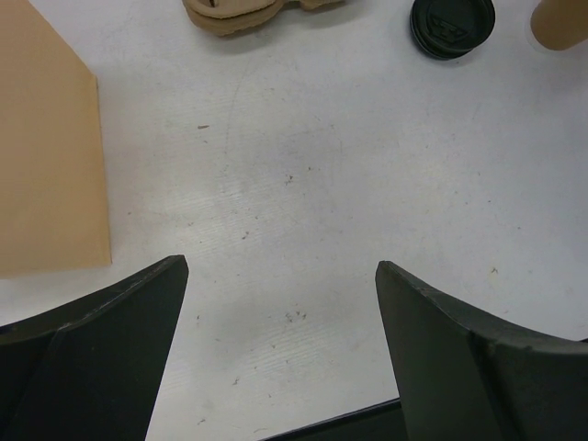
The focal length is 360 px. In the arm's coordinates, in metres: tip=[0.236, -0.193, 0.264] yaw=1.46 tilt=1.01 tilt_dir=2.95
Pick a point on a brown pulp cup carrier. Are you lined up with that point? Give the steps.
Brown pulp cup carrier: at (223, 17)
Spot straight below the gripper: (262, 267)
Offset right in the picture ≈ -0.045 m
Offset up in the picture ≈ 0.242 m
Picture right, in the arm's axes = (cos(yaw), sin(yaw)) = (cos(1.46), sin(1.46)) = (0.111, 0.994)
Picture up, in the arm's axes = (-sin(yaw), cos(yaw)) = (-0.994, 0.111)
Move = offset right · picture right + offset up · picture up = -0.045 · (0.111, 0.994) + 0.242 · (-0.994, 0.111) = (-0.246, -0.018) m
New position = tip + move = (0.236, -0.193) + (-0.246, -0.018) = (-0.010, -0.211) m
Length of the move = √((-0.246)² + (-0.018)²) = 0.247 m
Lined up (within 0.02 m)? 0.247 ≥ 0.02, so no
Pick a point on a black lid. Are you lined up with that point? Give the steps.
Black lid: at (447, 28)
Spot straight below the gripper: (262, 267)
Offset right in the picture ≈ 0.213 m
Offset up in the picture ≈ 0.285 m
Picture right, in the arm's axes = (cos(yaw), sin(yaw)) = (cos(1.46), sin(1.46)) = (0.111, 0.994)
Picture up, in the arm's axes = (-sin(yaw), cos(yaw)) = (-0.994, 0.111)
Move = offset right · picture right + offset up · picture up = 0.213 · (0.111, 0.994) + 0.285 · (-0.994, 0.111) = (-0.260, 0.243) m
New position = tip + move = (0.236, -0.193) + (-0.260, 0.243) = (-0.024, 0.050) m
Length of the move = √((-0.260)² + 0.243²) = 0.356 m
Lined up (within 0.02 m)? 0.356 ≥ 0.02, so no
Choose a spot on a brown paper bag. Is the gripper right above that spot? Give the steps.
Brown paper bag: at (53, 207)
Spot straight below the gripper: (262, 267)
Offset right in the picture ≈ -0.167 m
Offset up in the picture ≈ 0.045 m
Picture right, in the arm's axes = (cos(yaw), sin(yaw)) = (cos(1.46), sin(1.46)) = (0.111, 0.994)
Picture up, in the arm's axes = (-sin(yaw), cos(yaw)) = (-0.994, 0.111)
Move = offset right · picture right + offset up · picture up = -0.167 · (0.111, 0.994) + 0.045 · (-0.994, 0.111) = (-0.063, -0.161) m
New position = tip + move = (0.236, -0.193) + (-0.063, -0.161) = (0.173, -0.354) m
Length of the move = √((-0.063)² + (-0.161)²) = 0.173 m
Lined up (within 0.02 m)? 0.173 ≥ 0.02, so no
